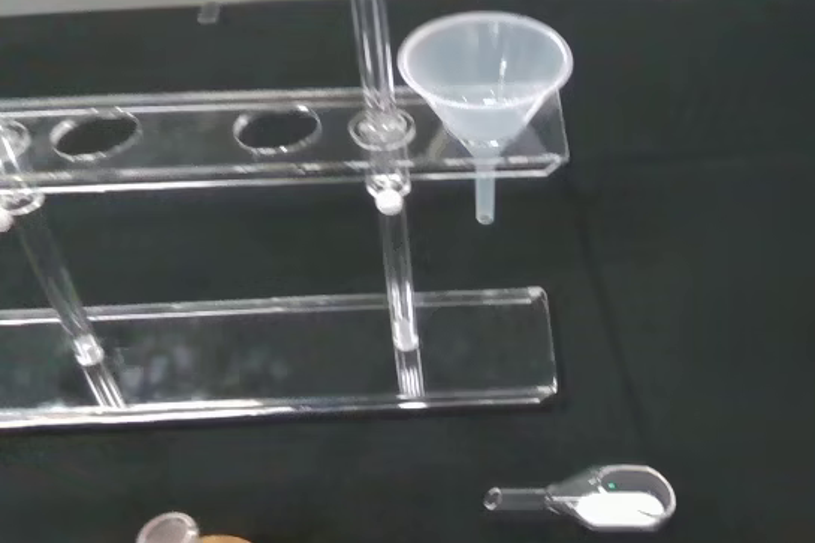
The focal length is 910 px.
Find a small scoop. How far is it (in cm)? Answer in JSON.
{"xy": [591, 500], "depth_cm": 51.8}
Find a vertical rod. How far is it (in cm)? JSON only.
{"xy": [370, 36], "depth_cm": 45.9}
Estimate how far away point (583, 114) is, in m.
0.83
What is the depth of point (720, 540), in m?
0.51
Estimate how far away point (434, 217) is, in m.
0.73
